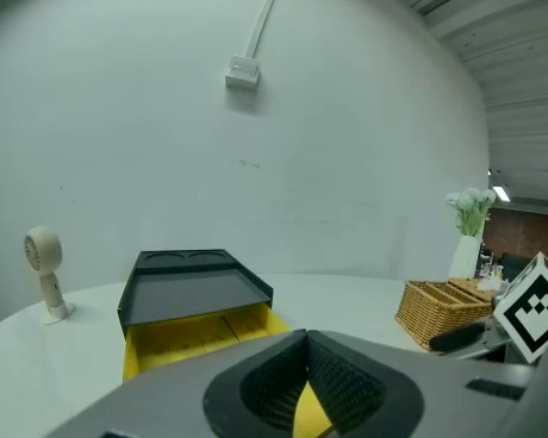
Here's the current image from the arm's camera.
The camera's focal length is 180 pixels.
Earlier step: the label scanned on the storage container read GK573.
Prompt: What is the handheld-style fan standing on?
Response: The white table

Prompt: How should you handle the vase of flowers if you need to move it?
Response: Grip the vase body gently and keep it upright so it doesn't tip or crush the flowers.

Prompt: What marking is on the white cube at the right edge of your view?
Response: It has a black-and-white square marker pattern, like a fiducial tag.

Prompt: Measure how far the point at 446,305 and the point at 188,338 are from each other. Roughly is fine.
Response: 16 inches

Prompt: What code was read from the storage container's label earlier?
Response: GK573

